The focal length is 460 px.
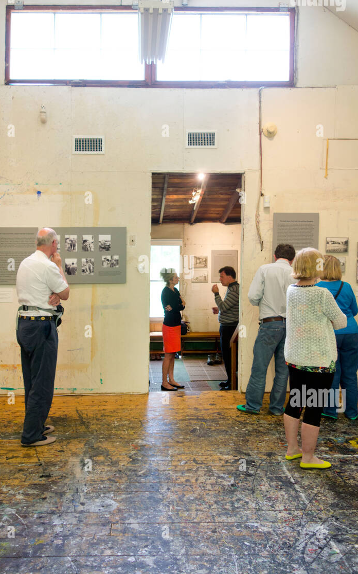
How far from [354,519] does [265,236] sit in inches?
131

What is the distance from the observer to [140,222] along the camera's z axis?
534 cm

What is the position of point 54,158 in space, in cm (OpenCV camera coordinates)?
(-142, -148, 525)

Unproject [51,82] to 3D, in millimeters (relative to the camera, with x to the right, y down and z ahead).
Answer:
(-1492, -2392, 5351)

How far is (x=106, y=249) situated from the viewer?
17.4 feet

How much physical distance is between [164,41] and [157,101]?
79 cm

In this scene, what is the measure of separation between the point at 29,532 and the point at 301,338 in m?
2.12

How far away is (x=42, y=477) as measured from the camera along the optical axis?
325 centimetres

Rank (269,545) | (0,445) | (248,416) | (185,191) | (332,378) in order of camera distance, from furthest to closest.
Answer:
(185,191), (248,416), (0,445), (332,378), (269,545)

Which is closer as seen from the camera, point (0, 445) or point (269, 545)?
point (269, 545)

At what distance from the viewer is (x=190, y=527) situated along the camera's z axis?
2657 millimetres

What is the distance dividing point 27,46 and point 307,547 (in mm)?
5696

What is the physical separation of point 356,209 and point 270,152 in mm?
1212

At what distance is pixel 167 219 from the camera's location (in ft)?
37.8

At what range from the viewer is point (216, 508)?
9.41ft

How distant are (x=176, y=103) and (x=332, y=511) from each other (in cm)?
439

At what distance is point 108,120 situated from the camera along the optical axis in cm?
527

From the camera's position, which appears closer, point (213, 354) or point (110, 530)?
point (110, 530)

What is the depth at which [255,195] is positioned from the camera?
541 cm

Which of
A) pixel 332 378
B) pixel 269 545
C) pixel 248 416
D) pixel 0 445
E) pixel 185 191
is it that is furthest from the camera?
pixel 185 191

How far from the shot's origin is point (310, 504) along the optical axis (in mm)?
2942

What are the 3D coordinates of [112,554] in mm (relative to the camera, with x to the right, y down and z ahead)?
(-348, 1398, 2391)
